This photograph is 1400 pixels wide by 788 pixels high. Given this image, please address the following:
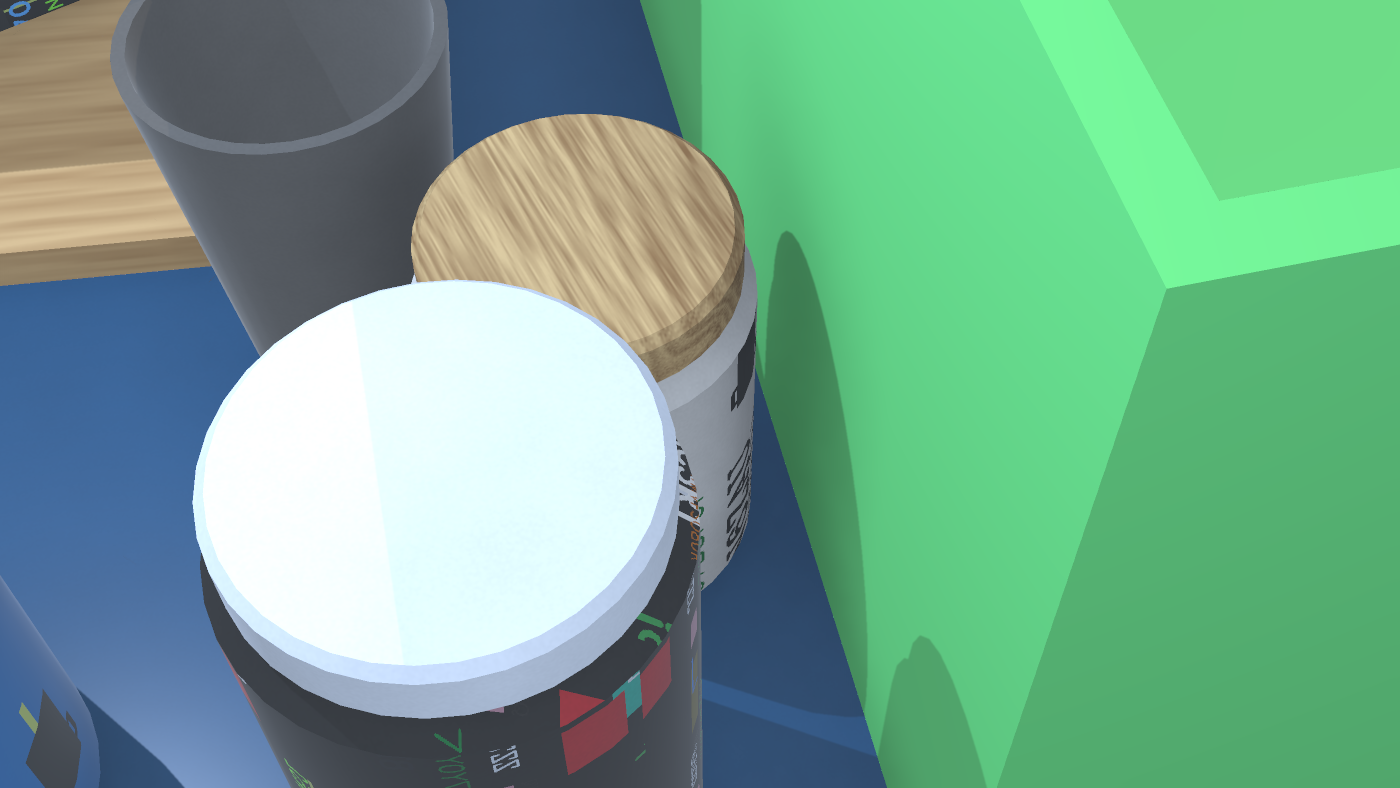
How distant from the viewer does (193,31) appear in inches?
15.04

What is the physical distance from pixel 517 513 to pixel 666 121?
0.266m

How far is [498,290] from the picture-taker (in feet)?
0.919

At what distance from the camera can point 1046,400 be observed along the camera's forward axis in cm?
22.4

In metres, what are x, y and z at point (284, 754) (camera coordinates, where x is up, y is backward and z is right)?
(-0.059, -0.279, -0.068)

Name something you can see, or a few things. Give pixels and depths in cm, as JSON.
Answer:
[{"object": "jar", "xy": [457, 549], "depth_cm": 25.1}]

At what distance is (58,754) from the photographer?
0.350m

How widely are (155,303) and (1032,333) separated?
1.004ft

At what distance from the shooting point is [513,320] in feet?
0.907

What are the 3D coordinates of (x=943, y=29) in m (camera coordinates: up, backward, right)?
(0.051, -0.237, 0.034)

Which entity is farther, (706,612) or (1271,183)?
(1271,183)

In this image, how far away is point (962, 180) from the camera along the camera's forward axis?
0.242 meters

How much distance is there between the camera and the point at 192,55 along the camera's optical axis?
1.262ft

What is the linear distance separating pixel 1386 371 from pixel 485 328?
13.8 centimetres

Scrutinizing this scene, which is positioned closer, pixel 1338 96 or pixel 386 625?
pixel 386 625

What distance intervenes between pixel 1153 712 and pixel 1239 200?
0.115m

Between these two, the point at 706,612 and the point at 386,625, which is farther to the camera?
the point at 706,612

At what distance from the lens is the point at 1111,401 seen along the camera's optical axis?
0.201 metres
